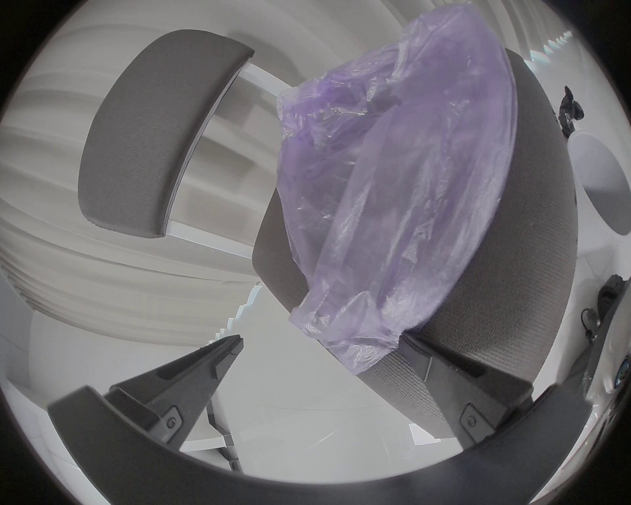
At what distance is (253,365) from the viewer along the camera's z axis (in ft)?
3.340

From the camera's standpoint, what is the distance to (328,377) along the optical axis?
1.975ft

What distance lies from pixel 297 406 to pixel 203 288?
86.8 cm

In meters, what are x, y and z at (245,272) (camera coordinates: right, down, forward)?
(-0.354, 0.097, 0.833)

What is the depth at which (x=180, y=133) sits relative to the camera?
0.597ft

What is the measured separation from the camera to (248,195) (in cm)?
49.3

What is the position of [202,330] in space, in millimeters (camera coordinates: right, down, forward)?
(-1071, 742, 1368)

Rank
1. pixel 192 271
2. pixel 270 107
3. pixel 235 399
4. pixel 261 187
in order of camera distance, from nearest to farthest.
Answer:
pixel 270 107 → pixel 261 187 → pixel 192 271 → pixel 235 399

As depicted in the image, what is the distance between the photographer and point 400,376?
0.088 metres

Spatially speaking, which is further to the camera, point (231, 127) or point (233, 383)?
point (233, 383)

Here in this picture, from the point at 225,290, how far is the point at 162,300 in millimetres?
466

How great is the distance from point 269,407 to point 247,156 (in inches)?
49.97

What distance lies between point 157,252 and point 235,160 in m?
0.491

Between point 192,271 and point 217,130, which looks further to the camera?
point 192,271

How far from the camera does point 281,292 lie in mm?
211

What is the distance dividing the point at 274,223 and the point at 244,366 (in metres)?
1.331

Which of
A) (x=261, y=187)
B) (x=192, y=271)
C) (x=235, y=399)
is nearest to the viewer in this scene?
(x=261, y=187)

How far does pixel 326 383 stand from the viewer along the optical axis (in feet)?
1.965

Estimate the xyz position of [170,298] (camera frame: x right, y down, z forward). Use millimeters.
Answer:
(-957, 297, 902)

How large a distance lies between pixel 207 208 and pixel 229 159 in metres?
0.174

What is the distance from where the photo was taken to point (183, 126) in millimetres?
180

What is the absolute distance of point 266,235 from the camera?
0.275m

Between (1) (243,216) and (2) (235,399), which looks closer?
(1) (243,216)
